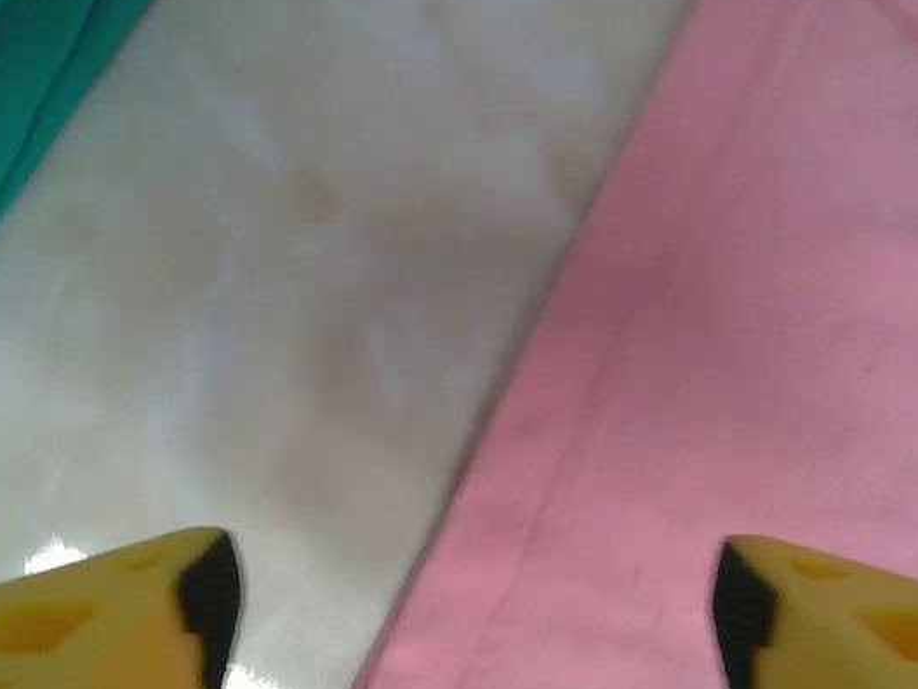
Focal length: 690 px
For the next grasp on the teal cloth at (14,32), shift left or shift right? Answer: left
how far forward along the approach axis is the teal cloth at (14,32) relative to the finger tips Answer: 4.7 cm
up or down in the picture so the gripper points at the teal cloth at (14,32) Answer: up
